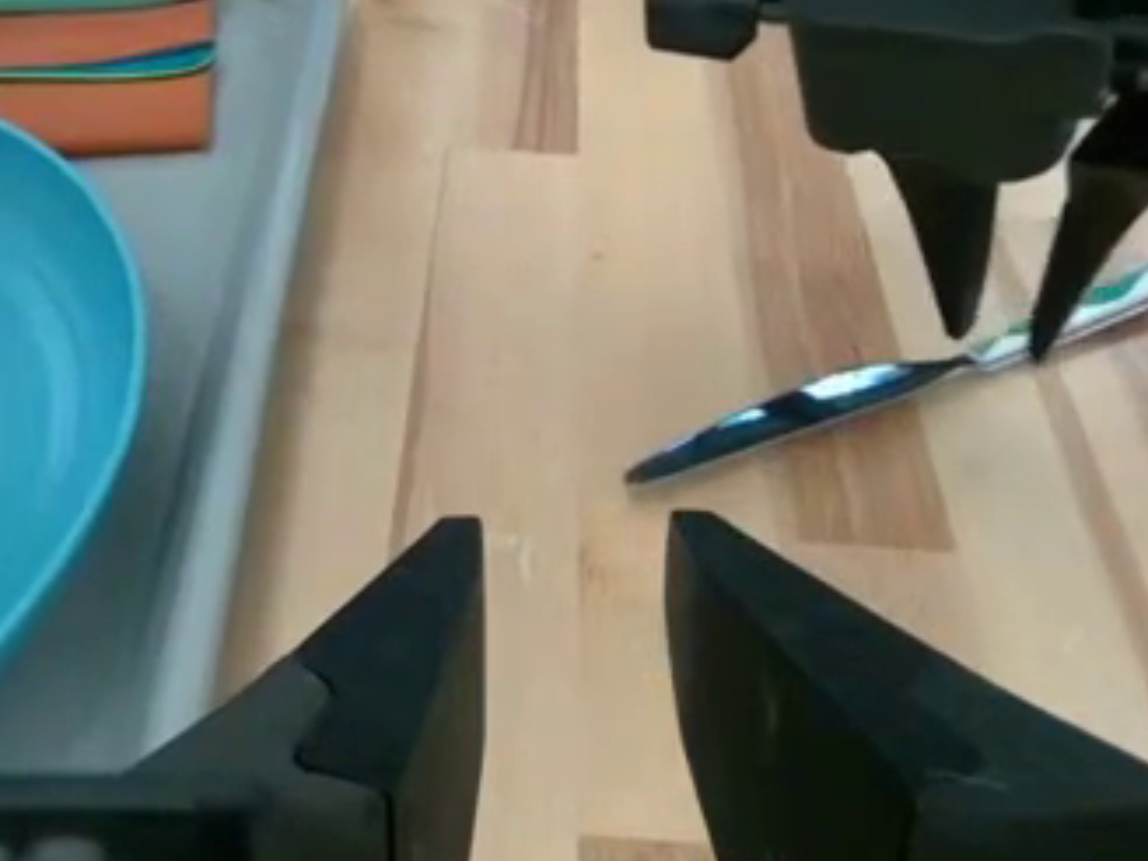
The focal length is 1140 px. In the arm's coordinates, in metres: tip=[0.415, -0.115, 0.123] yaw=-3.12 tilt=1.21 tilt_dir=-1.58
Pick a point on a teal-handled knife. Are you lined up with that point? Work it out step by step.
Teal-handled knife: at (855, 390)
Spot straight below the gripper: below the picture
Error right in the picture ≈ 0.095 m
Error up in the picture ≈ 0.152 m
Picture right, in the arm's axes = (cos(yaw), sin(yaw)) = (cos(-3.12), sin(-3.12)) = (-1.000, -0.022)
Picture up, in the arm's axes = (-sin(yaw), cos(yaw)) = (0.022, -1.000)
Move = error right × picture right + error up × picture up = 0.095 × (-1.000, -0.022) + 0.152 × (0.022, -1.000) = (-0.092, -0.154) m
Goal = tip + move = (0.415, -0.115) + (-0.092, -0.154) = (0.323, -0.269) m
Distance to move = √((-0.092)² + (-0.154)²) = 0.179 m
Lined up (within 0.02 m)? 0.179 ≥ 0.02, so no
